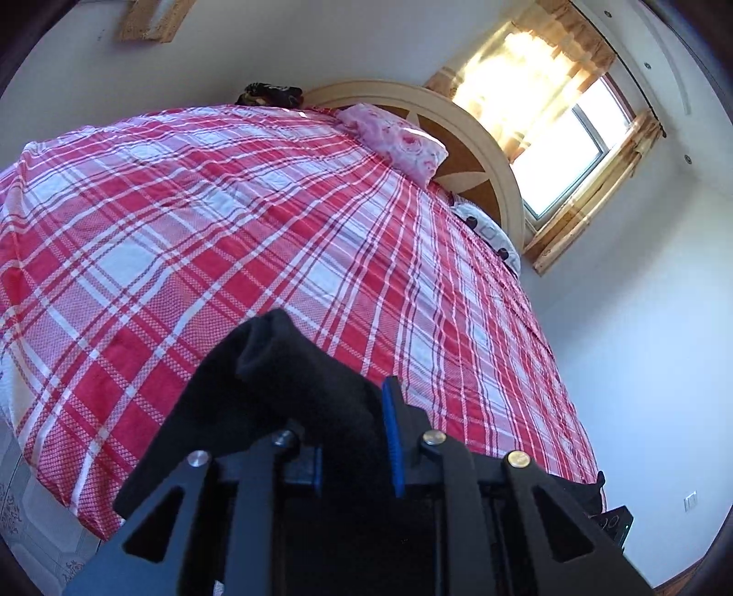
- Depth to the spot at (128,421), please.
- around 13 cm
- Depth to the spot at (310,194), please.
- around 46 cm
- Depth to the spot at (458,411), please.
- around 34 cm
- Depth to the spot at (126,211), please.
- around 20 cm
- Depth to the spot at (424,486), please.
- around 6 cm
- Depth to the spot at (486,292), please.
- around 79 cm
